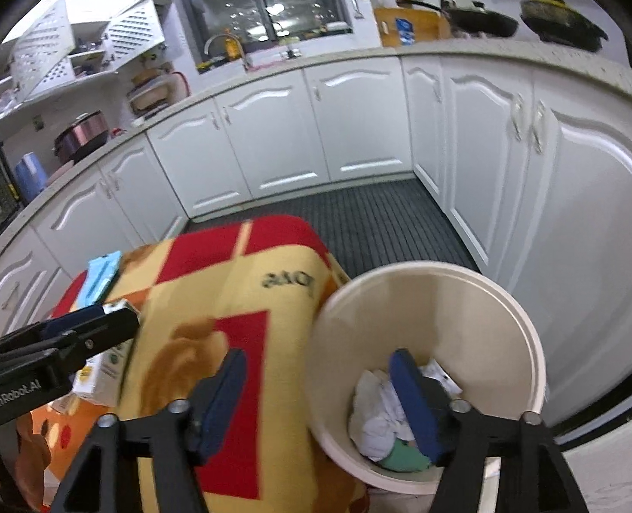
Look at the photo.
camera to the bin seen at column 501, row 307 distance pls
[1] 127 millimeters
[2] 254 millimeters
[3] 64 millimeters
2
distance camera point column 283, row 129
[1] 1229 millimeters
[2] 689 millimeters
1
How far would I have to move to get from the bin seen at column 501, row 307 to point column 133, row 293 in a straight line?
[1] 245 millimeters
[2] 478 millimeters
2
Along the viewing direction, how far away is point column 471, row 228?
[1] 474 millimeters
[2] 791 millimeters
2
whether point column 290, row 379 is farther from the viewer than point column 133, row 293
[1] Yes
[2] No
2
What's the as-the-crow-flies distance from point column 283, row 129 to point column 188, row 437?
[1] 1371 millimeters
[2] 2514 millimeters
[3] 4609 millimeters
1
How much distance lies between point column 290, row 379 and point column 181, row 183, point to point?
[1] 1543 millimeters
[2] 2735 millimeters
1
